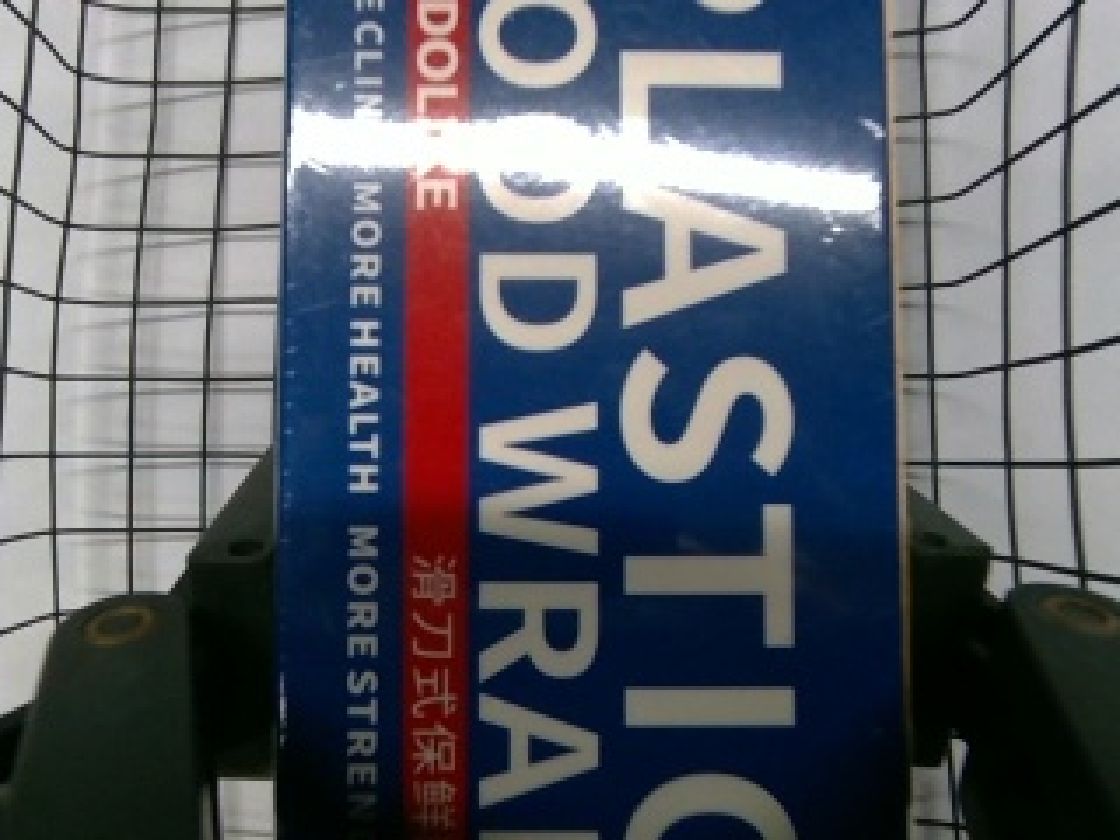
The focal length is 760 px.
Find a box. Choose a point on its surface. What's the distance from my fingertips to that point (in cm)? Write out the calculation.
Where the fingertips would meet: at (548, 478), depth ≈ 11.2 cm
Box: at (589, 544), depth ≈ 5.6 cm
Ahead = object depth - fingertip depth = 5.6 - 11.2 = -5.6 cm
Right of the fingertips ≈ -0.1 cm
Down from the fingertips ≈ 0.1 cm
Distance = √(ahead² + right² + down²) = √((-5.6)² + (-0.1)² + 0.1²) = 5.6 cm
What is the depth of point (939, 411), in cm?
11.6
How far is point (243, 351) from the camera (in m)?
0.131
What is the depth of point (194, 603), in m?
0.065
